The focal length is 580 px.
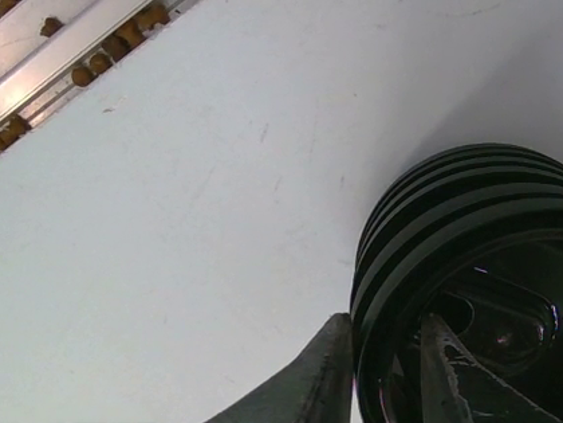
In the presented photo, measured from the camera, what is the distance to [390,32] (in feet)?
0.622

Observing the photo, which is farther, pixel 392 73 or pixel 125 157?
pixel 125 157

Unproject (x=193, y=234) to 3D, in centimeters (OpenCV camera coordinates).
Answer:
(-3.1, 0.9, 22.4)

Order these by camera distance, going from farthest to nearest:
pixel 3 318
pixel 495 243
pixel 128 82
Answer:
1. pixel 3 318
2. pixel 128 82
3. pixel 495 243

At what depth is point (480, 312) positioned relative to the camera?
15.2 cm

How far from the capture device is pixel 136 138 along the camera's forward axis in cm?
21.4

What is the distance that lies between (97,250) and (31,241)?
0.077ft

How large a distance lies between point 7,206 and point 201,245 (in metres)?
0.069

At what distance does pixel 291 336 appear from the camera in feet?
0.776

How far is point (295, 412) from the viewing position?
0.272ft

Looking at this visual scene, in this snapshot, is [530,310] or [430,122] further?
[430,122]

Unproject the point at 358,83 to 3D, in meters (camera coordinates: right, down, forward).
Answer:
(0.027, -0.043, 0.197)

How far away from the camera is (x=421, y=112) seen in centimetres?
19.7

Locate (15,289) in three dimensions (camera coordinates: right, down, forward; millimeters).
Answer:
(-100, 31, 242)

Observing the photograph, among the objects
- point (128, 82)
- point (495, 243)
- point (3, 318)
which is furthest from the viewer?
point (3, 318)

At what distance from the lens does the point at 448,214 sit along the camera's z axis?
146 millimetres

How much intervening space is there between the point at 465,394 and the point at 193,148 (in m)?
0.148

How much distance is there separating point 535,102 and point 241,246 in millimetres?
119

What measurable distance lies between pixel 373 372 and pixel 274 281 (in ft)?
0.298

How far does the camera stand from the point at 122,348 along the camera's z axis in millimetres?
248

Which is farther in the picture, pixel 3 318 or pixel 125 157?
pixel 3 318

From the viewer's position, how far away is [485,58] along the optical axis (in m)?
0.188
